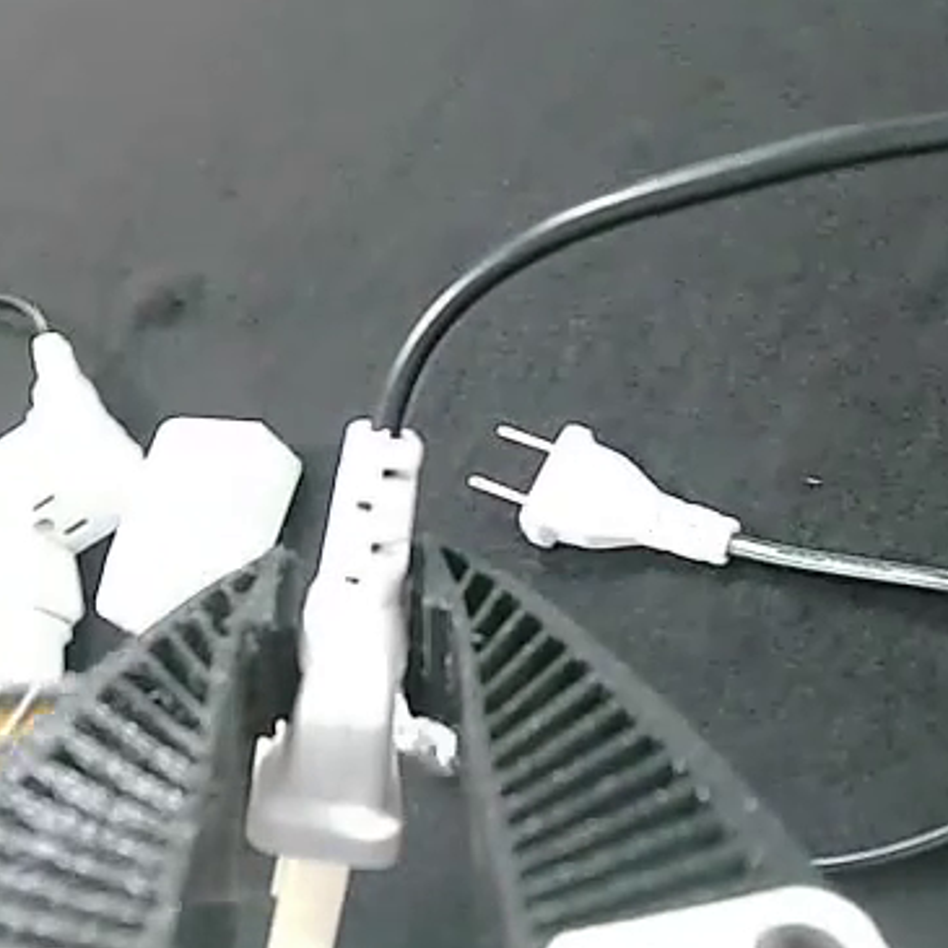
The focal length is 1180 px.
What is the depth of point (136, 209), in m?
0.380
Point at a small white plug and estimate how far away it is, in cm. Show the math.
Location: (590, 497)
Opposite edges: (579, 547), (632, 461)
Size in the image = sqrt((632 - 579)^2 + (547 - 461)^2) = 101 px
Actual size ≈ 2.1 cm
Distance = focal length * actual size / size in the image = 1180 * 2.1 / 101 = 24.5 cm
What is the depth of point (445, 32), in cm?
36.0
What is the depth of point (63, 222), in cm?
39.5
